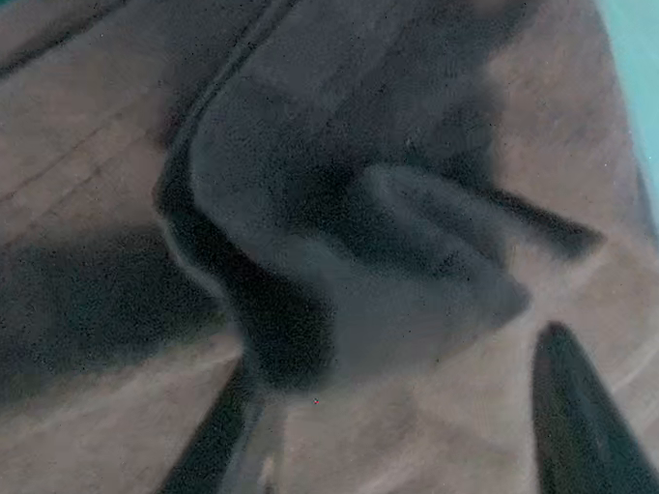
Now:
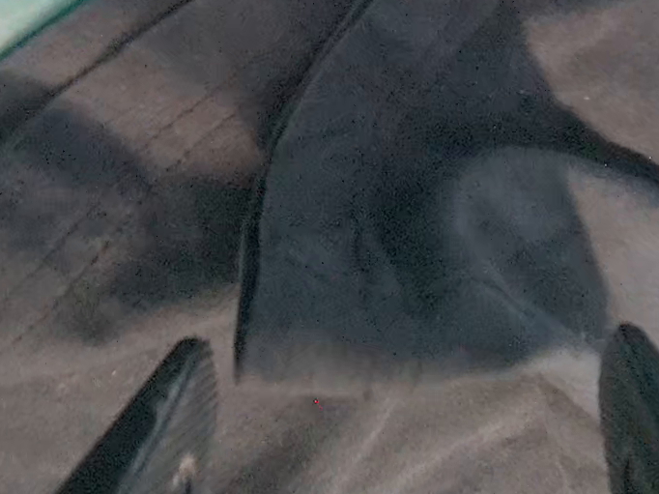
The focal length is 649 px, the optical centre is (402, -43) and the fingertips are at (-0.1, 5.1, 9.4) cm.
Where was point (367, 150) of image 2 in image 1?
[243, 210]
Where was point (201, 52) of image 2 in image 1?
[52, 110]
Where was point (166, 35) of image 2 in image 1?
[9, 92]
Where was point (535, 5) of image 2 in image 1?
[421, 55]
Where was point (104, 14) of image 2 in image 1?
out of view
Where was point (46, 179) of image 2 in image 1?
out of view
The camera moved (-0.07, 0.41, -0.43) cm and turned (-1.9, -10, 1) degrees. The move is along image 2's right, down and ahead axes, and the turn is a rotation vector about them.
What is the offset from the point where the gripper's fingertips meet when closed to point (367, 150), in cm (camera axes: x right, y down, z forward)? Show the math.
In image 1: (243, 210)
Lens distortion: small, but non-square pixels can throw off triangulation
Estimated depth ~ 14.0 cm
Right of the camera ~ -0.7 cm
Down from the camera ~ 3.9 cm
From the fingertips = (right, down, depth) - fingertips = (-0.7, 3.9, 14.0) - (-0.1, 5.1, 9.4) = (-0.6, -1.2, 4.6) cm
Would the fingertips close on that exact spot? no
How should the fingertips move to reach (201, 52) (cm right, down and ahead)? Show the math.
In image 1: (52, 110)
Lens distortion: small, but non-square pixels can throw off triangulation
Estimated depth ~ 12.1 cm
Right of the camera = (x - centre x) * depth / focal length = (201 - 402) * 12.1 / 649 = -3.7 cm
Down from the camera = (y - centre y) * depth / focal length = (52 - (-43)) * 12.1 / 649 = 1.8 cm
From the fingertips = (right, down, depth) - fingertips = (-3.7, 1.8, 12.1) - (-0.1, 5.1, 9.4) = (-3.6, -3.3, 2.7) cm
Would the fingertips close on that exact spot? no
